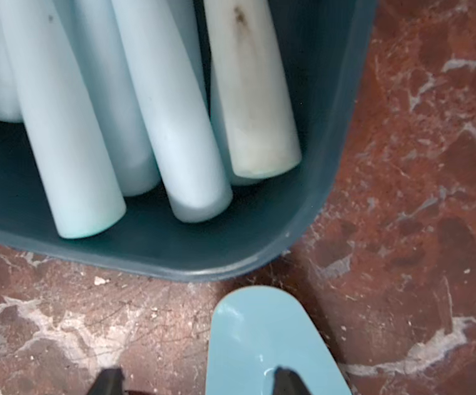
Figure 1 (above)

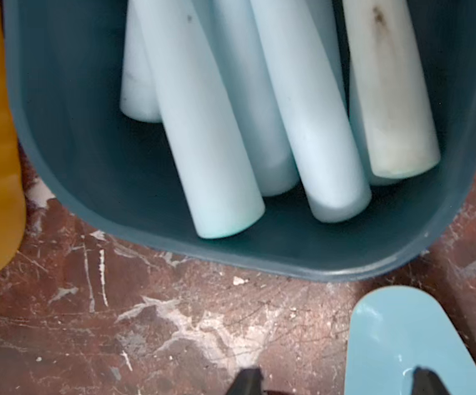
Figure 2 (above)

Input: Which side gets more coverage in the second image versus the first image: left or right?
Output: left
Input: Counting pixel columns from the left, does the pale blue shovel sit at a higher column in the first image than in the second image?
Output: no
